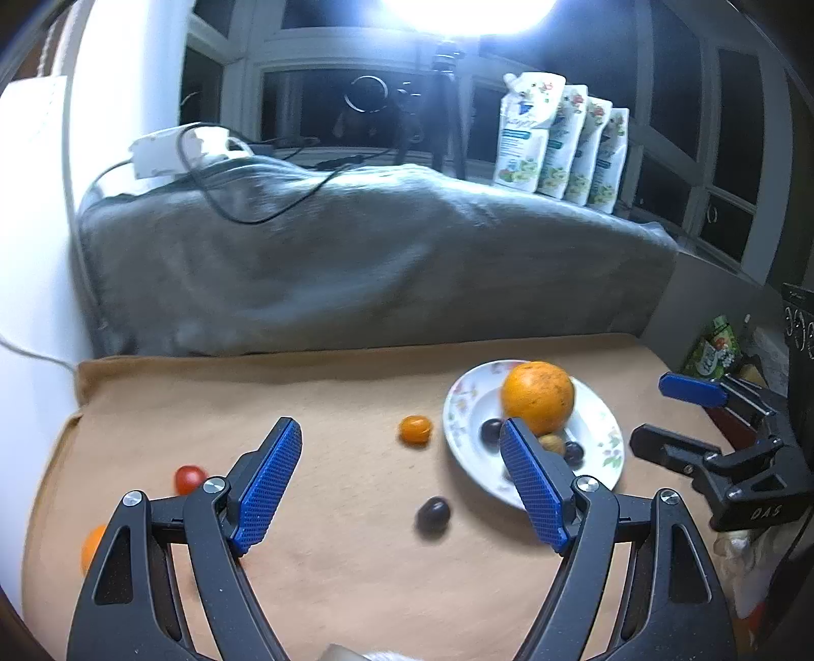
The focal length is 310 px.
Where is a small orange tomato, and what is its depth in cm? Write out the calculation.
Location: (416, 427)
Edge pixels: (399, 429), (431, 429)
Size in the image = 431 - 399 = 32 px
Actual size: about 2.8 cm
Distance from the camera = focal length * actual size / size in the image = 310 * 2.8 / 32 = 27.1 cm
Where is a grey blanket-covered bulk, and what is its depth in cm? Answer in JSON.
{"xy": [408, 253], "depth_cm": 27.5}
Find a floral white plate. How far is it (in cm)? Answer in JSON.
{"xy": [473, 400], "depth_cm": 28.3}
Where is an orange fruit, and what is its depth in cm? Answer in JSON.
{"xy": [538, 391], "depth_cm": 24.6}
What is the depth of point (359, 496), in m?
0.21
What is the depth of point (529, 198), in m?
0.29
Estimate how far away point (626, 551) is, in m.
0.16
